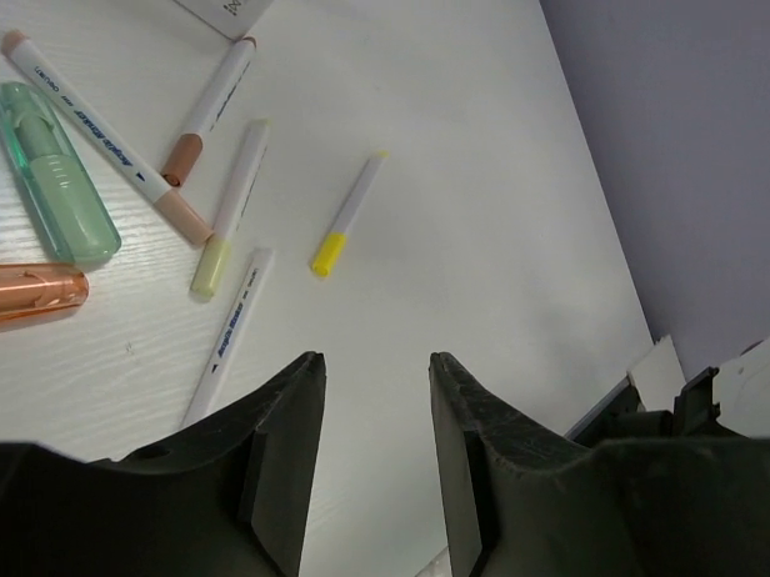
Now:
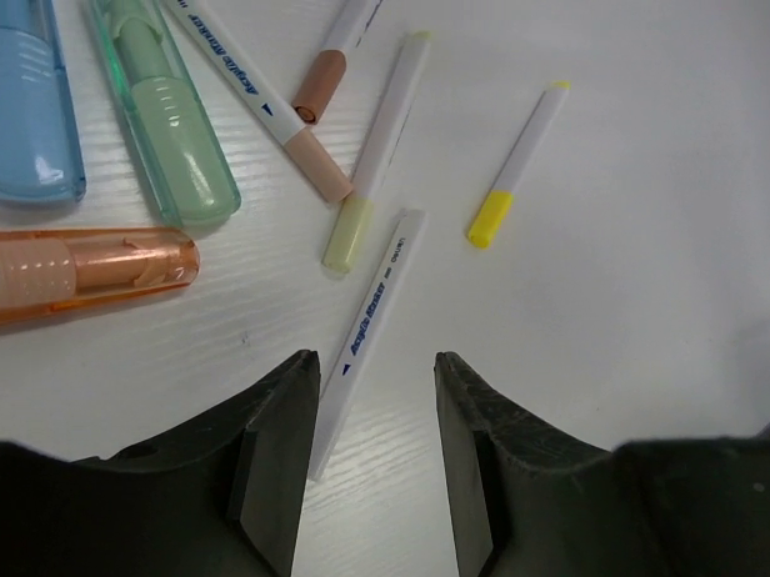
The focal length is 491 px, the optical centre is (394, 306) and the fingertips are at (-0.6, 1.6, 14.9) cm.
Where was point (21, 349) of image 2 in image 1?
out of view
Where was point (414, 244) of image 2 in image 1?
[265, 273]
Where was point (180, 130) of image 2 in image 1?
[70, 192]
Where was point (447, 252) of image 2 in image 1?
[294, 279]
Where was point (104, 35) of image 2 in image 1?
[6, 126]
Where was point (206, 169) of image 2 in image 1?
[92, 220]
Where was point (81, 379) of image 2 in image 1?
out of view
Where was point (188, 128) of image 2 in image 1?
[76, 190]
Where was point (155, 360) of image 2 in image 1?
[52, 365]
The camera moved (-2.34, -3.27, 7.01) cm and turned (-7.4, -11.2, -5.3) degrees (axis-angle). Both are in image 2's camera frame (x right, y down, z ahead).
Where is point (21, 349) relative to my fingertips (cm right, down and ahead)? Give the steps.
Same point in image 1: out of view, so can't triangulate
Estimated depth: about 14.3 cm
Right of the camera = (x - centre x) * depth / focal length = (21 - 394) * 14.3 / 491 = -10.9 cm
Down from the camera = (y - centre y) * depth / focal length = (349 - 306) * 14.3 / 491 = 1.3 cm
Offset = (right, down, depth) - fingertips = (-10.9, 1.3, 14.3) - (-0.6, 1.6, 14.9) = (-10.3, -0.3, -0.6) cm
Between the fingers? no
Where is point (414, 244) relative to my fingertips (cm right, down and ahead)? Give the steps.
Same point in image 1: (265, 273)
Lens distortion: small
Corrected for the turn = (265, 273) rotated by (7.4, 11.2, 5.3) degrees = (369, 203)
Parallax in x = 369 - 414 = -45 px
Pixels from centre = 369 - 394 = -25 px
Depth = (focal length * move right - pixels from centre * move ahead) / parallax = (491 * (-2.34) - (-25) * 7.01) / (-45) = (-1148.94 - (-175.25)) / (-45) = -973.69 / (-45) = 21.6 cm
Right of the camera = (x - centre x) * depth / focal length = (414 - 394) * 21.6 / 491 = 0.9 cm
Down from the camera = (y - centre y) * depth / focal length = (244 - 306) * 21.6 / 491 = -2.7 cm
Offset = (right, down, depth) - fingertips = (0.9, -2.7, 21.6) - (-0.6, 1.6, 14.9) = (1.5, -4.3, 6.7) cm
Between the fingers? no
